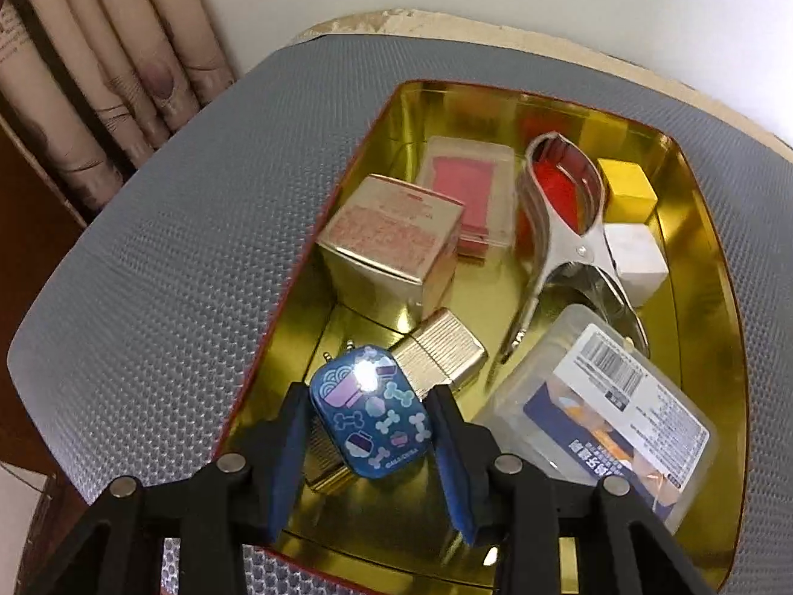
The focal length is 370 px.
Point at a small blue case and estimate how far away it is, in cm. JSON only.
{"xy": [371, 414], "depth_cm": 10.5}
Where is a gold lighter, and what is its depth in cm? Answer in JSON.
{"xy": [439, 354], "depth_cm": 13.9}
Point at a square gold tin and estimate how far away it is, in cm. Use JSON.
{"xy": [394, 245], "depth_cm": 14.2}
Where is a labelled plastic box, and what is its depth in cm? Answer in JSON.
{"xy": [603, 420], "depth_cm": 9.9}
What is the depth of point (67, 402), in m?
0.178
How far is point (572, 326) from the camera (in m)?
0.114
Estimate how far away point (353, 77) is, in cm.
31.3
